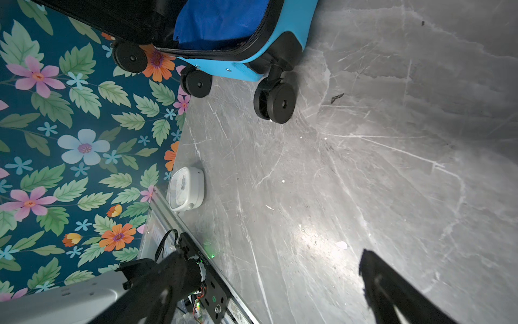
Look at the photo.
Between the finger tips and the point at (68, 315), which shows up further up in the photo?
the finger tips

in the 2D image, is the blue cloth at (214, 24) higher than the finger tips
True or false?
true

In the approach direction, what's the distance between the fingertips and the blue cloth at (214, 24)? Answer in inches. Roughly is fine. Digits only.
13

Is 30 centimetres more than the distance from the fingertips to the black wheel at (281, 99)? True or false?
true

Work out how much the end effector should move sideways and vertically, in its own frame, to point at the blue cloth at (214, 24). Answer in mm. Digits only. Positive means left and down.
[97, -139]

